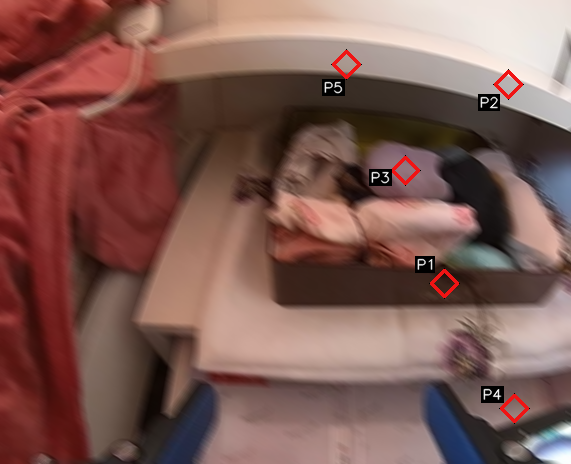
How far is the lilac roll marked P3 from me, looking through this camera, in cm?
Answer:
I'd say 23.6 centimetres.
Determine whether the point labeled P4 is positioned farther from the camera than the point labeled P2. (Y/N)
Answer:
Y.
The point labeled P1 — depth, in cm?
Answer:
I'd estimate 22.4 centimetres.
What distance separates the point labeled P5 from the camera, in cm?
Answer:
It's about 22.5 centimetres away.
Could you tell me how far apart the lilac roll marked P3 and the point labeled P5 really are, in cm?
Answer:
Roughly 9.7 centimetres.
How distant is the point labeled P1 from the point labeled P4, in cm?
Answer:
About 21.7 centimetres, straight-line.
